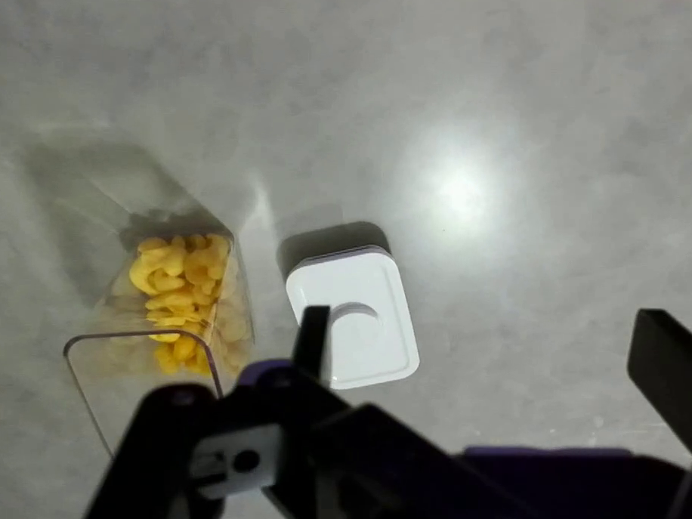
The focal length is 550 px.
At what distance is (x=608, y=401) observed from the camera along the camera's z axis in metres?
0.65

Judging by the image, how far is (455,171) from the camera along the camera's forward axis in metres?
0.48

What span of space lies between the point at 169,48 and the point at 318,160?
0.462 feet

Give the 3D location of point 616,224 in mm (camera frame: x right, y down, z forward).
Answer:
(259, -33, 514)

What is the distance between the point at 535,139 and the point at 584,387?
1.067 feet

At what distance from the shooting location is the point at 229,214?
50.9 centimetres

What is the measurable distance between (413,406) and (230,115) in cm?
38.7

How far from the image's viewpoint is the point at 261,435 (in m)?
0.11

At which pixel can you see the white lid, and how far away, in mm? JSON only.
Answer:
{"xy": [370, 332], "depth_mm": 556}

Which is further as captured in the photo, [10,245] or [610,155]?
[10,245]

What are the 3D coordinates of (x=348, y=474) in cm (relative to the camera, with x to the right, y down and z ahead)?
(0.0, 3.4, 8.7)

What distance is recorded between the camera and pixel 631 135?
18.27 inches

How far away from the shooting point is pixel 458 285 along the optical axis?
0.55 m

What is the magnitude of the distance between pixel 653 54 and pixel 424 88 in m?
0.18

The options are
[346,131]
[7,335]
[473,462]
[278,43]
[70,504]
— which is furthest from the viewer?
[70,504]

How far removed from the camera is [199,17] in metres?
0.42

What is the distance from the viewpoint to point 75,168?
0.49m
